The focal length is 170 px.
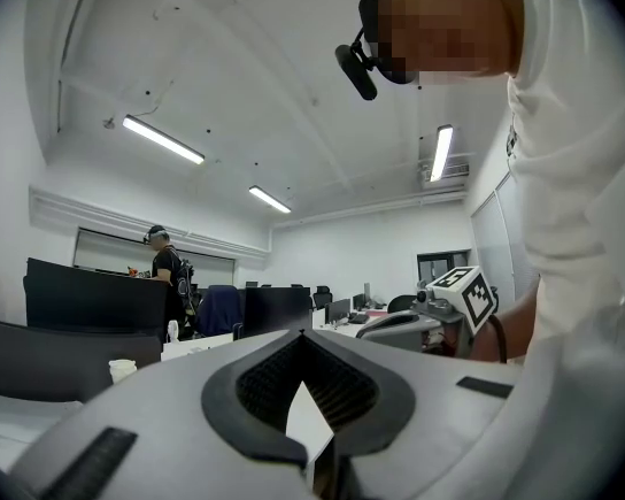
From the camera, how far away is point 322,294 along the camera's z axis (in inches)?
144.07

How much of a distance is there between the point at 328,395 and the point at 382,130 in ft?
10.883

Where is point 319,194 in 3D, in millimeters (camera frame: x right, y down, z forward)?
(196, -1387, 4216)

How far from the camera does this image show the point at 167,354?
772 mm

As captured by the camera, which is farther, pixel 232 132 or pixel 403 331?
pixel 232 132

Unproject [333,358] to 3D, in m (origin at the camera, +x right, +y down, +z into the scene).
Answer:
(0.010, 0.051, 0.075)

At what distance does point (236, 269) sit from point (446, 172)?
534.9cm

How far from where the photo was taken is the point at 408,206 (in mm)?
3580

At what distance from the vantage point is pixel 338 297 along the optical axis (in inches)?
151.58

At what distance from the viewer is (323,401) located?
0.078 meters

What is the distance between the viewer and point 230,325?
4.903 ft

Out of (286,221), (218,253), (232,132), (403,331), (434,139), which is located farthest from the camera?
(286,221)

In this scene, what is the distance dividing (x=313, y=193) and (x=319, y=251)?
1.447 m

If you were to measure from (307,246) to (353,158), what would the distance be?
237.1cm

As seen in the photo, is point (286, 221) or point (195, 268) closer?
point (195, 268)

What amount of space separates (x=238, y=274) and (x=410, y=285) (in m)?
4.127

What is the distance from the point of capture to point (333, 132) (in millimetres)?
2488

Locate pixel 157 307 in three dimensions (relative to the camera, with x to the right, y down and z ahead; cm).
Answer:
(-71.9, 28.1, 62.2)

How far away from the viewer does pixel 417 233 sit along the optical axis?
3.406 meters

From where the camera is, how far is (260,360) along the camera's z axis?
6.8 cm

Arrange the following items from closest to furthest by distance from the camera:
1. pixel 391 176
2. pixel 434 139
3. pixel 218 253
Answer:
1. pixel 434 139
2. pixel 391 176
3. pixel 218 253

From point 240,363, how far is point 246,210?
4834 mm

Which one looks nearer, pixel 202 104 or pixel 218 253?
pixel 202 104
